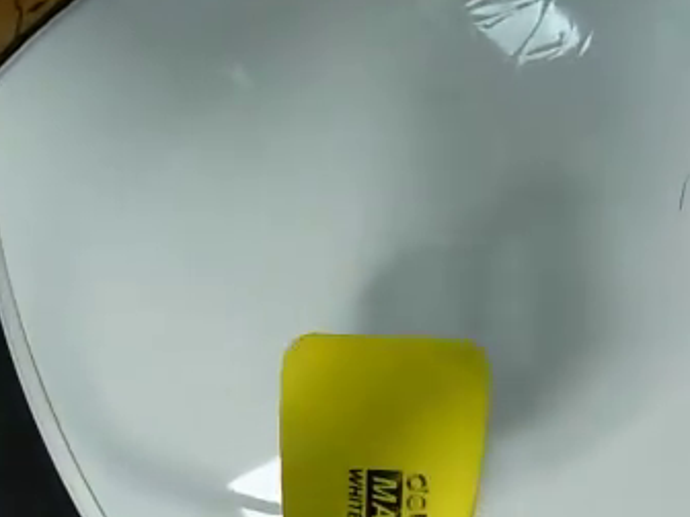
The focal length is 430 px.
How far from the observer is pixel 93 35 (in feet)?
0.725

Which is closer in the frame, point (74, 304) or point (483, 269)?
point (483, 269)

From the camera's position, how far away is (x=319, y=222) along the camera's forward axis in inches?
7.04

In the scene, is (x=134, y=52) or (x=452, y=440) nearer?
(x=452, y=440)

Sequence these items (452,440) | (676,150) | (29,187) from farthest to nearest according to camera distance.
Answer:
1. (29,187)
2. (676,150)
3. (452,440)

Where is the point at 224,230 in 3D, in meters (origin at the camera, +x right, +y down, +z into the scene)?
(-0.052, -0.013, 0.183)

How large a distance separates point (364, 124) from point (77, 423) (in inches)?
7.85

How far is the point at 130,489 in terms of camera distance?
0.555 feet

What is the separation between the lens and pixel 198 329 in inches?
6.98

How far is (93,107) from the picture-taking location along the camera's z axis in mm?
208

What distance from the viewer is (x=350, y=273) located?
174 millimetres

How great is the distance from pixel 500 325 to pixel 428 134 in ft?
0.283

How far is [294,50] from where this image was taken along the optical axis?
7.71 inches

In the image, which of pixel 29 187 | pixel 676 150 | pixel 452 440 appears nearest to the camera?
pixel 452 440

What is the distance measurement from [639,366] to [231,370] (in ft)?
0.584

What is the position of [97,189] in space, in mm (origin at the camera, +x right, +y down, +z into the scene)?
(-127, -41, 197)

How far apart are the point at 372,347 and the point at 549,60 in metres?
0.174

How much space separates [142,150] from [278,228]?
87 mm

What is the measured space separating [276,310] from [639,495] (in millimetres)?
186

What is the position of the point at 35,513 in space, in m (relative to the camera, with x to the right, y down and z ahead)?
(-0.192, 0.139, 0.177)

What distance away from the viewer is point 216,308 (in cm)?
17.8

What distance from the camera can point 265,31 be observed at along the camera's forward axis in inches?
7.89

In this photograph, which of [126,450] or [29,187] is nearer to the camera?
[126,450]
